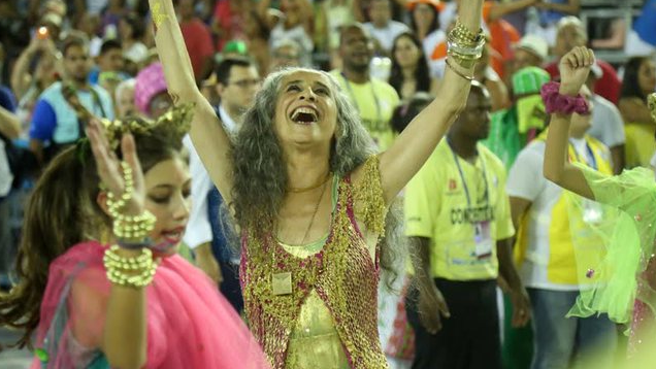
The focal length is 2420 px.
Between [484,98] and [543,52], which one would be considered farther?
[543,52]

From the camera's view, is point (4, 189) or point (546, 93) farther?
point (4, 189)

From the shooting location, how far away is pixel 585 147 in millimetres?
13710

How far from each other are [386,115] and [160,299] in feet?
33.5

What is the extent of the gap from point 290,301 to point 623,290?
248 cm

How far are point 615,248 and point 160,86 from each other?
16.1ft

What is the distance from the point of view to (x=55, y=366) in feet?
19.7

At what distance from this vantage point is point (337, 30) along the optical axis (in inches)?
952

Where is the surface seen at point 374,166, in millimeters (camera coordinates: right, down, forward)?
(160, -62, 8270)

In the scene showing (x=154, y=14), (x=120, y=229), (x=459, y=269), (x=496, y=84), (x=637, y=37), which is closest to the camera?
(x=120, y=229)

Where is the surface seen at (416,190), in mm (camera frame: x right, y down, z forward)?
(464, 30, 12733)

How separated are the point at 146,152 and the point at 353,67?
34.8 feet

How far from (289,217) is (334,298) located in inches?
19.2

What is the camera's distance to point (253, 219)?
27.2 feet

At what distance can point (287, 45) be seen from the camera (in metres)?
19.4

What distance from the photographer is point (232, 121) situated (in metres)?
13.7

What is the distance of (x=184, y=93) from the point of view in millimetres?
8403

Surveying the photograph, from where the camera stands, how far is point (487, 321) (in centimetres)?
1270

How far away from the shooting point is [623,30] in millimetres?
23928

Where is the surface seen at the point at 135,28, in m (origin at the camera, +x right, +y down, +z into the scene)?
(-2.01, -1.64, 25.32)

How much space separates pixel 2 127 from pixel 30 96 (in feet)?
11.7

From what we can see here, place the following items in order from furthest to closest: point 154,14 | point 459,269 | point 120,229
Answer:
point 459,269 > point 154,14 > point 120,229
